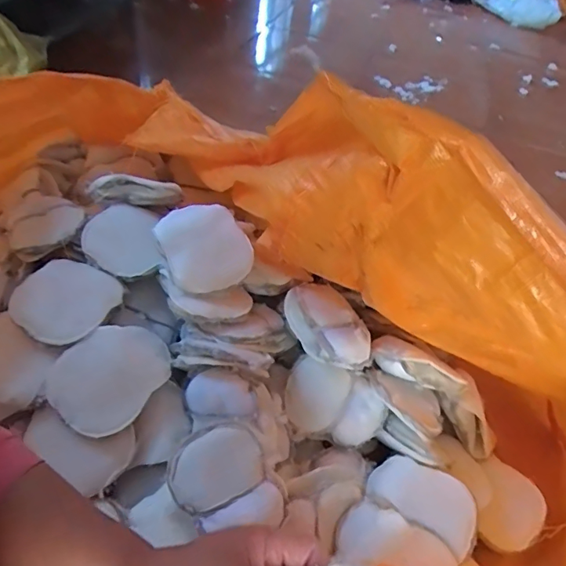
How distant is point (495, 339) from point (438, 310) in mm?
132

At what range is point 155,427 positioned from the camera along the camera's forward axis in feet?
2.359

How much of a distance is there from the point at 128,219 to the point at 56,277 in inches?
6.24

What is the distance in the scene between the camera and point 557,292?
0.476 metres

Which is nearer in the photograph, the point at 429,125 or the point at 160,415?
the point at 429,125

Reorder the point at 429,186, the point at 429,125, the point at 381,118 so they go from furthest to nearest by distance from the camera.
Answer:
the point at 429,186 > the point at 381,118 > the point at 429,125

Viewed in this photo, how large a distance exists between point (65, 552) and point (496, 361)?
0.708 metres

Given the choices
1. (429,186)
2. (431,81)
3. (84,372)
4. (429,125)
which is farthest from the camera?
(431,81)

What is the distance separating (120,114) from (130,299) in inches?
16.54

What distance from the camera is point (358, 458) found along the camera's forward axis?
0.831m

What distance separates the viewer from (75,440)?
68.7 cm

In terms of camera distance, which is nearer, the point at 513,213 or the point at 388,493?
the point at 513,213

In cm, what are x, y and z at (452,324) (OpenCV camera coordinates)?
(26.5, 6.4, 73.9)

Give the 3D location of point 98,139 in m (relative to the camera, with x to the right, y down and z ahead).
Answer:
(-0.410, -0.317, 1.050)

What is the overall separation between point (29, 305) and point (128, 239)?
19.2 cm

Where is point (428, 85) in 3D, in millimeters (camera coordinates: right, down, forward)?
(662, -898, 2156)

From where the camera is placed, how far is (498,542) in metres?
0.780

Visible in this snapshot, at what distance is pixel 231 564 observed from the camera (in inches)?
11.72

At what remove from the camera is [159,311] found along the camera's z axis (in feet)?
2.721

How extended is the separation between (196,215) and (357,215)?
383mm

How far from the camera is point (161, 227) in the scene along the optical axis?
81.2cm

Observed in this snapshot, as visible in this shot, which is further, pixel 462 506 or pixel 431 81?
pixel 431 81

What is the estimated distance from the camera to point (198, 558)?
0.300 meters
